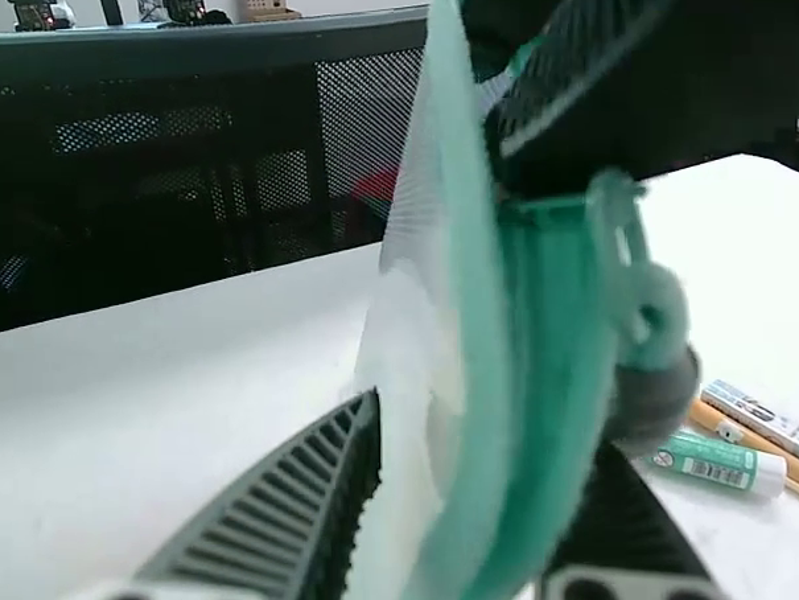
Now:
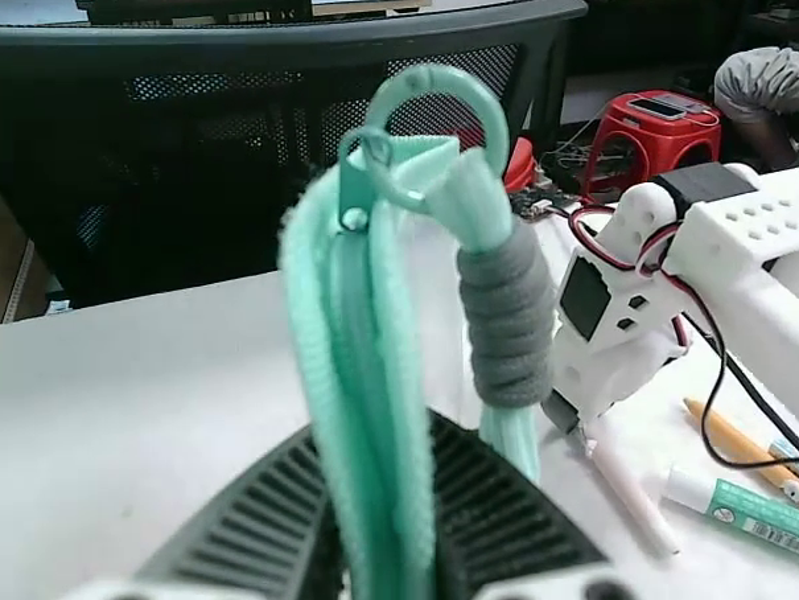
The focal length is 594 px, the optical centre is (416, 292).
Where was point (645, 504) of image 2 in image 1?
hidden
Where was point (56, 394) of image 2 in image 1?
out of view
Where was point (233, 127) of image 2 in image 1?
[164, 178]
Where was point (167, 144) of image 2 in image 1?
[98, 200]
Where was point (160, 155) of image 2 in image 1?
[92, 211]
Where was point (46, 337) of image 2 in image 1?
out of view
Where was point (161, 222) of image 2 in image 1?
[97, 281]
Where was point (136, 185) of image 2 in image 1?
[69, 244]
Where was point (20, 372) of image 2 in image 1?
out of view
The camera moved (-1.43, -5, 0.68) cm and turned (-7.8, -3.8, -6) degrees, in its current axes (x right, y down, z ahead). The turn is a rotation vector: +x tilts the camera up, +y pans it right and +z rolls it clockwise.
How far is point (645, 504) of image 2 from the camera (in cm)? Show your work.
In image 1: hidden, so can't triangulate
Depth by eye ≈ 27.7 cm
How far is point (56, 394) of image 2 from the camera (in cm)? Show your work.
In image 1: out of view, so can't triangulate
Depth by eye ≈ 35.9 cm
